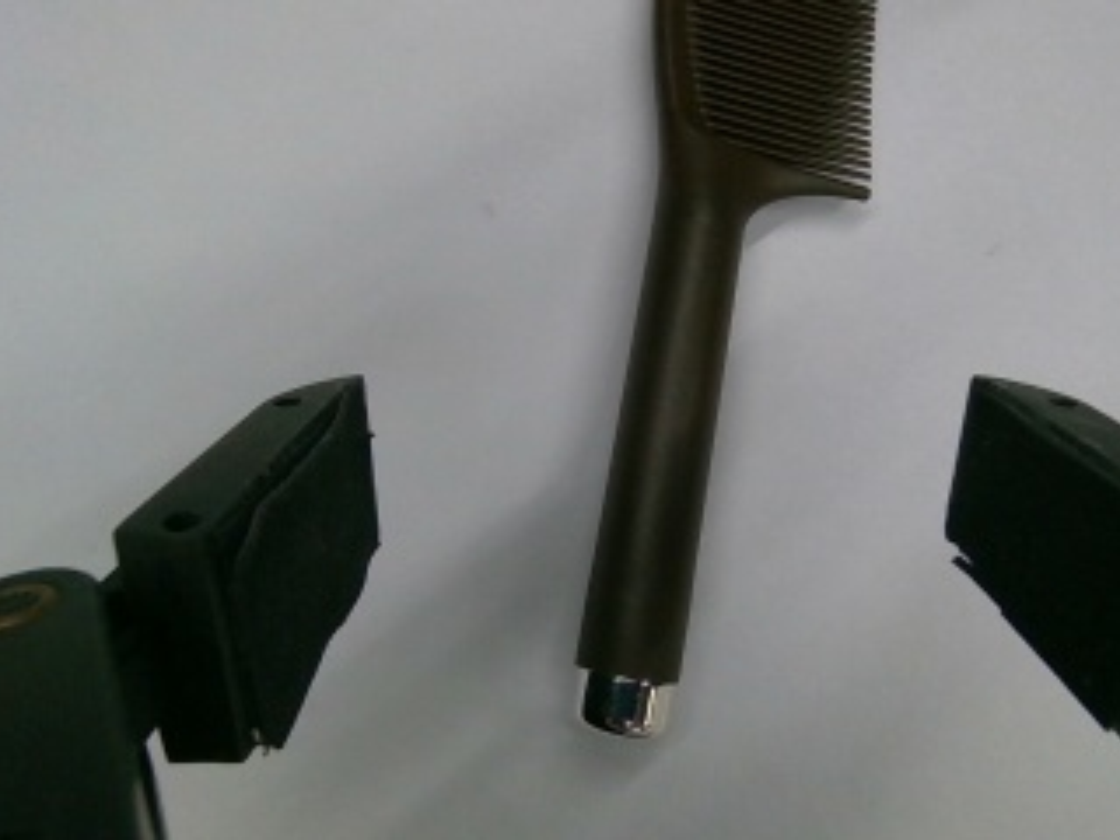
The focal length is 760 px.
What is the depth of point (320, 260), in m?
0.16
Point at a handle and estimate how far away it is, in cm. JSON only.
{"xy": [638, 593], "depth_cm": 13.2}
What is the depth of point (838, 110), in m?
0.16
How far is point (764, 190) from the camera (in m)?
0.16
